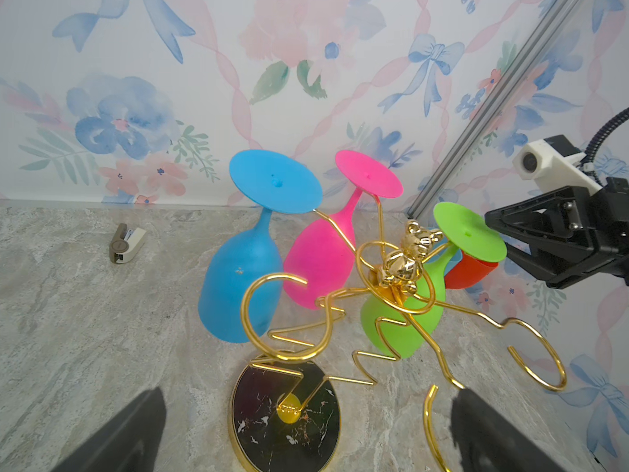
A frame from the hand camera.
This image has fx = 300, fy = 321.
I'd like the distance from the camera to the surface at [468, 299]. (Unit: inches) Approx. 29.9 in.
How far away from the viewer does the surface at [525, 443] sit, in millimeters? Approx. 72 mm.
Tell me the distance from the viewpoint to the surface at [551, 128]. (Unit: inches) Approx. 26.8 in.
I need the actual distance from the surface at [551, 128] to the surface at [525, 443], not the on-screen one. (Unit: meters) Approx. 0.823 m.
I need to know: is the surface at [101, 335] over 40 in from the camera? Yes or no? No.
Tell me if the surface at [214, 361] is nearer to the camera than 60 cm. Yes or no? Yes.
